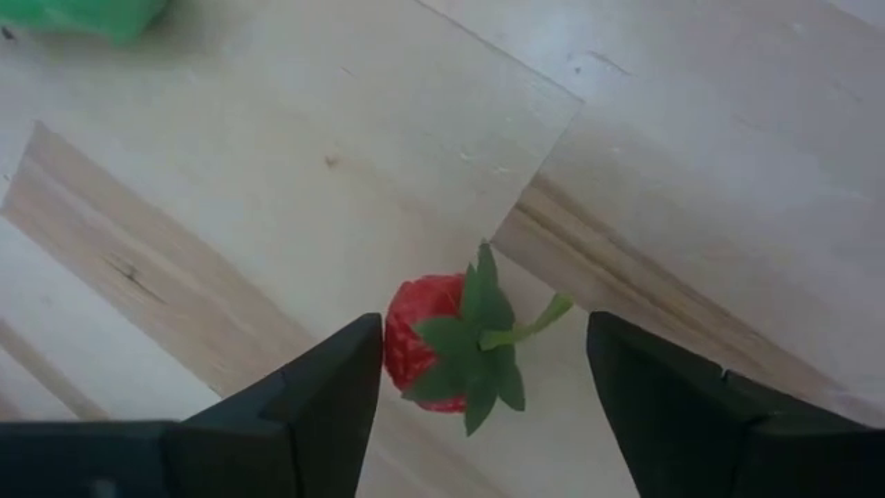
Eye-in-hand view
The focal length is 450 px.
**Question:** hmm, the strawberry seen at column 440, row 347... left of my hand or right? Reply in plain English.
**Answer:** Left, as far as I can tell.

